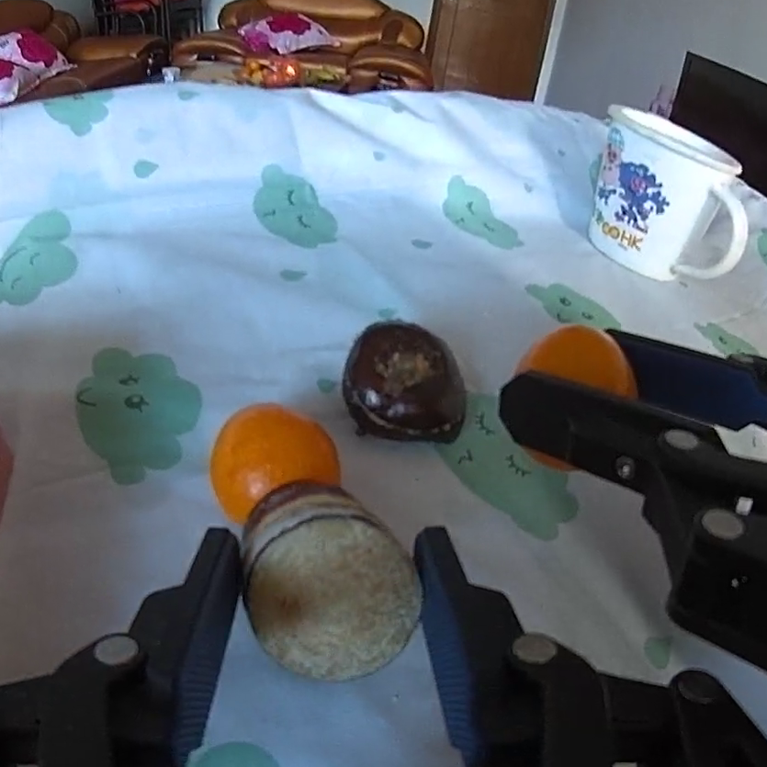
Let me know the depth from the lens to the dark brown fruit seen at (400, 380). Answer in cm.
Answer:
18.0 cm
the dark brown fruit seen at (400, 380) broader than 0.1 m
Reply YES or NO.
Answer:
NO
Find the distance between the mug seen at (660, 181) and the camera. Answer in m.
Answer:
0.279 m
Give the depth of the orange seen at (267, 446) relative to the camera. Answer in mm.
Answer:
145 mm
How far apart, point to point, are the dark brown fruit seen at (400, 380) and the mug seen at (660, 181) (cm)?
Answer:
24.2 cm
